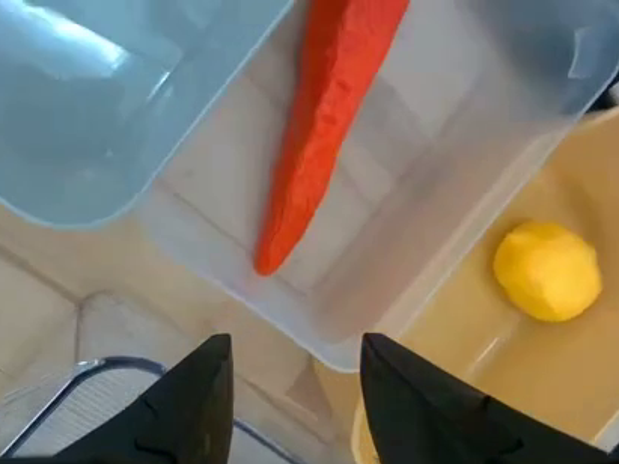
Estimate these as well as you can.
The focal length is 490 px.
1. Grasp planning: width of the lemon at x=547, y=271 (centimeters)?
6.3
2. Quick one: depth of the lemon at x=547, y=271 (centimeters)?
26.4
